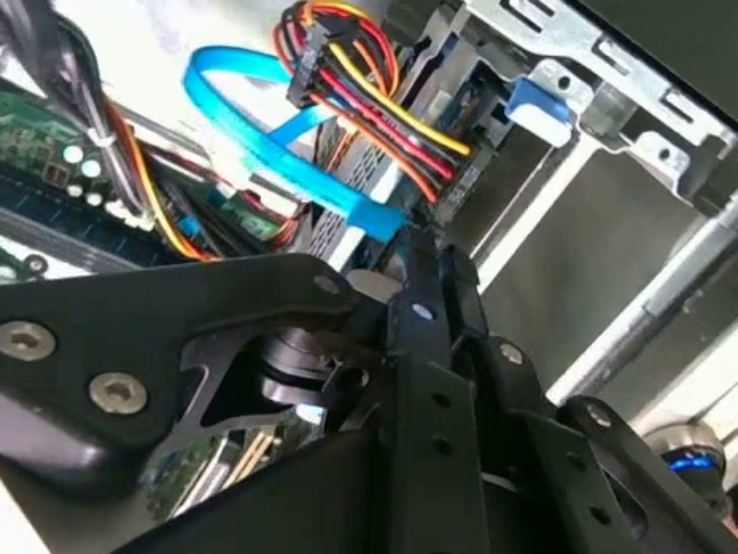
Determine whether the surface at (606, 241) is positioned at a distance of less than 56 centimetres from the camera. Reply YES or NO.

YES.

How far is the surface at (452, 325) from me, looking through this camera? Tell me briefly.

Close to 13.3 centimetres.

Figure out whether the surface at (295, 518) or the surface at (637, 180) is nearer the camera. Tell me briefly.

Should be the surface at (295, 518).

Depth estimate for the surface at (500, 66), please. Tell me briefly.

I'd estimate 16.0 centimetres.

Guess how far the surface at (167, 11) is from the lens. Tell me briefly.

About 29.0 centimetres.

Is the surface at (21, 449) out past 9.8 centimetres from the camera? Reply YES or NO.

NO.

Can you measure the surface at (167, 11) to the surface at (21, 449)? Tell me briefly.

Close to 26.8 centimetres.

Between the surface at (606, 241) and the surface at (500, 66), what's the distance? Tell me briefly.

Looks like 9.9 centimetres.

